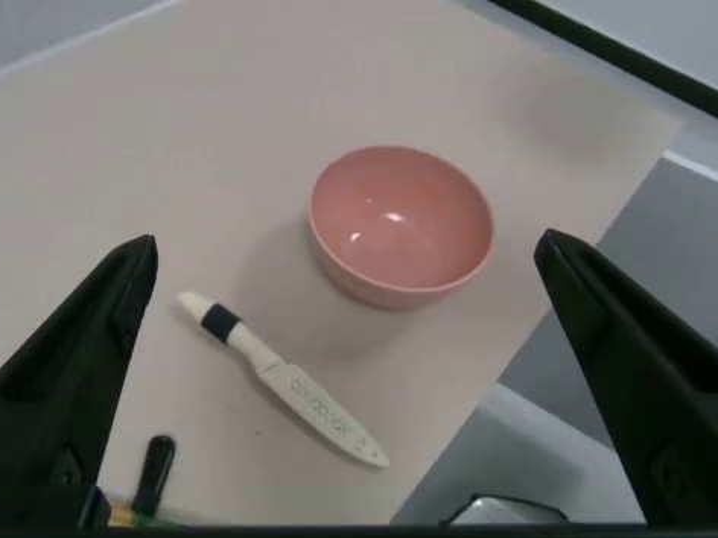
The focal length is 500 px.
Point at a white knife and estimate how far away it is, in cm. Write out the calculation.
Location: (280, 374)
Endpoints: (191, 292), (382, 467)
Size in pixels = √((382 - 191)² + (467 - 292)²) = 259 px
Actual size ≈ 20.0 cm
Distance from the camera = focal length × actual size / size in pixels = 500 × 20.0 / 259 = 38.6 cm
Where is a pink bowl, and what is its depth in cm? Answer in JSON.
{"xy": [399, 207], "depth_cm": 45.0}
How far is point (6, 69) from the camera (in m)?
0.54
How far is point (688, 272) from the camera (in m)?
0.68
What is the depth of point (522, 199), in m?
0.51
